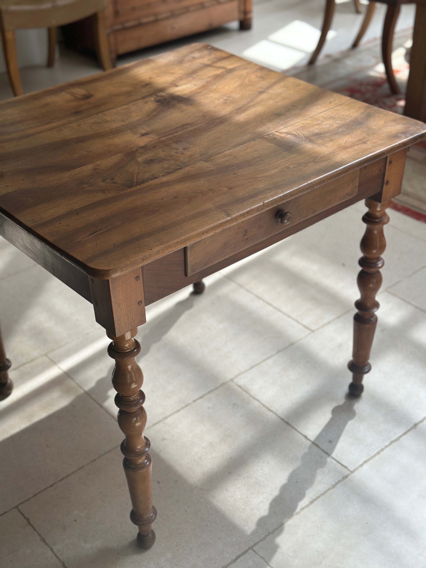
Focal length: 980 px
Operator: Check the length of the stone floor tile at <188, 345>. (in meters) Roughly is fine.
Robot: around 0.6m
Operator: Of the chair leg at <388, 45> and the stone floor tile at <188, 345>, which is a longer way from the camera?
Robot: the chair leg
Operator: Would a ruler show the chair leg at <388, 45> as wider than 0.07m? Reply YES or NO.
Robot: NO
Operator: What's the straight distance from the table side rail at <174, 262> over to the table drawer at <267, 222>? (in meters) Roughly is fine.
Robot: around 0.2m
